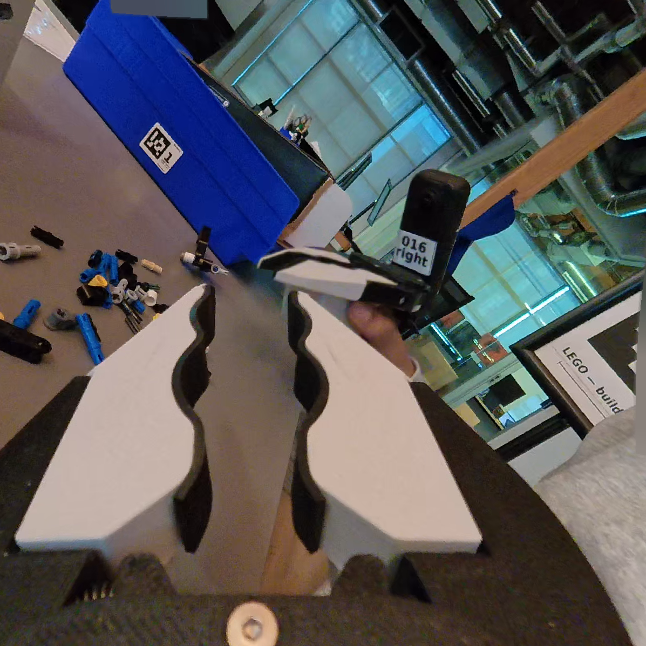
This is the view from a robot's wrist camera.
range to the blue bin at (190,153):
0.421 m
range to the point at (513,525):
0.070 m
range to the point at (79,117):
0.371 m
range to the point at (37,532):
0.057 m
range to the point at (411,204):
0.371 m
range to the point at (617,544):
0.247 m
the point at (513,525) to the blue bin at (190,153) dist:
0.435 m
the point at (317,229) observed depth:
0.498 m
